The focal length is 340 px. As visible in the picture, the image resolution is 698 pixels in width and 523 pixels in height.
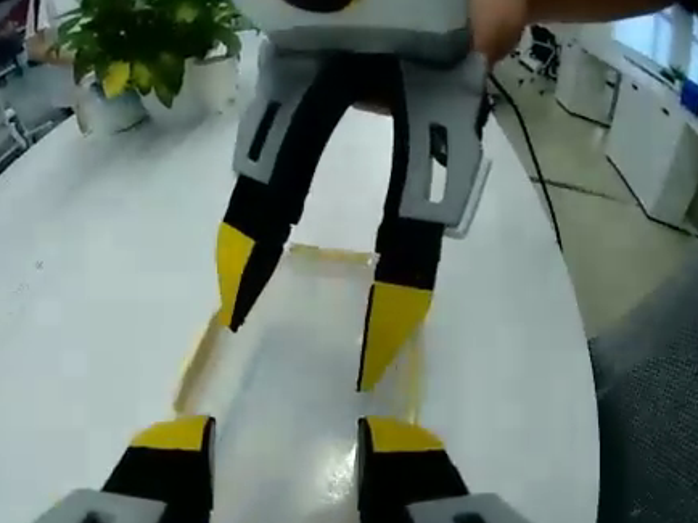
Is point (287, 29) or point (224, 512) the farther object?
point (224, 512)

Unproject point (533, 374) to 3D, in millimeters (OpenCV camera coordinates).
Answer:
(146, 84, 225)

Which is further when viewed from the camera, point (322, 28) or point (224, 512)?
point (224, 512)

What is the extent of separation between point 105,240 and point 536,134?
303.8cm

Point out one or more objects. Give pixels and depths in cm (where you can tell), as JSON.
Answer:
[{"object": "potted plant", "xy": [145, 31], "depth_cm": 35.5}, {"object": "clear plastic container", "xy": [290, 393]}, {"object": "grey mesh chair", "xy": [687, 409]}, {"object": "white table", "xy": [20, 345], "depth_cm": 21.8}]

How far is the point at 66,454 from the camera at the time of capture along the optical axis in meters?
0.16

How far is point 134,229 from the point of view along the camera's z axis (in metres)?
0.34

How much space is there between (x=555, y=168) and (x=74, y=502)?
2.69 metres

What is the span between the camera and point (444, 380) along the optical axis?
225mm

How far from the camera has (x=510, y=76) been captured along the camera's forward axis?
11.563 ft

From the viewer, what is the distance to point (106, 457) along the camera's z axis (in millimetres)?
167

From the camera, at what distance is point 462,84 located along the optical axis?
103mm

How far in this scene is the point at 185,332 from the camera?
247 millimetres

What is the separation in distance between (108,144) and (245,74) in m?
0.38

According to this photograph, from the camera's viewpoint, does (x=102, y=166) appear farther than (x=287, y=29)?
Yes

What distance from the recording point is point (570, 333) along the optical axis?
0.811 feet

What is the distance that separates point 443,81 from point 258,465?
22.4 cm

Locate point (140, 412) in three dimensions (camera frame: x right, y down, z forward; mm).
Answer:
(-147, 113, 196)
